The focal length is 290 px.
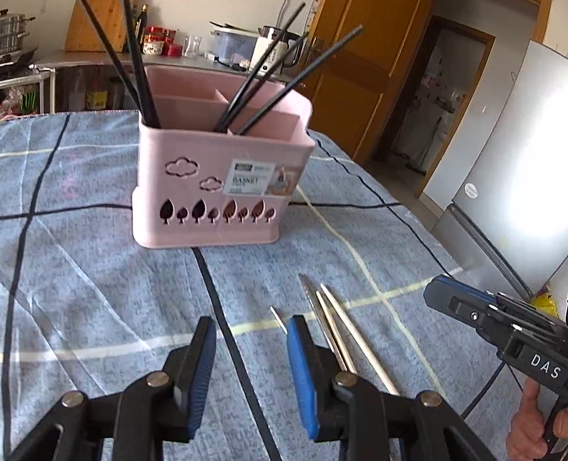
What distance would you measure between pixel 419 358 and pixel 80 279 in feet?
1.003

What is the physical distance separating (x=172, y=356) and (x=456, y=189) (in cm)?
301.7

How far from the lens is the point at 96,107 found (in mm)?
1103

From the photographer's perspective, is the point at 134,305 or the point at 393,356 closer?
the point at 134,305

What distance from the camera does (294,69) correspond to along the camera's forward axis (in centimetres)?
130.8

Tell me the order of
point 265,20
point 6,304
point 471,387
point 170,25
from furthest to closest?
point 265,20, point 170,25, point 471,387, point 6,304

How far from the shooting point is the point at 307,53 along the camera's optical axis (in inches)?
49.51

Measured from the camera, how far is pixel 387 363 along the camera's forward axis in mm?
221

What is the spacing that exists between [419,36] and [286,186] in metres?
1.941

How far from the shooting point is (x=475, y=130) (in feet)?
7.164

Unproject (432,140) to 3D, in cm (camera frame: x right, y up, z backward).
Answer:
(218.8, 132.2, -367.3)

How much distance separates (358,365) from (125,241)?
0.226m

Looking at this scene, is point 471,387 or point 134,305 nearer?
point 134,305

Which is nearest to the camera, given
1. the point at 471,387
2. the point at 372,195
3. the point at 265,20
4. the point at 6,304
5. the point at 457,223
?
the point at 6,304

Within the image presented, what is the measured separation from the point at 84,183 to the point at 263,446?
1.001 feet

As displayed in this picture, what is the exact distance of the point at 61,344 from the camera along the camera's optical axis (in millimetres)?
134

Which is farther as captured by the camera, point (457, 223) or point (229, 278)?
point (457, 223)

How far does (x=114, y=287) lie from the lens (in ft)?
0.604

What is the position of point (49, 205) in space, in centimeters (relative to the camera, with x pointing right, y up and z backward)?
(-23.2, 3.0, -21.7)

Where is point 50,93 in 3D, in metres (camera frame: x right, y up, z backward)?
(-0.860, 0.554, -0.729)

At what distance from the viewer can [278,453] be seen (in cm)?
13.8

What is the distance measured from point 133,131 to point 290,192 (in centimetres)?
29.2

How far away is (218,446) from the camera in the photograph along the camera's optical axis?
13.0cm
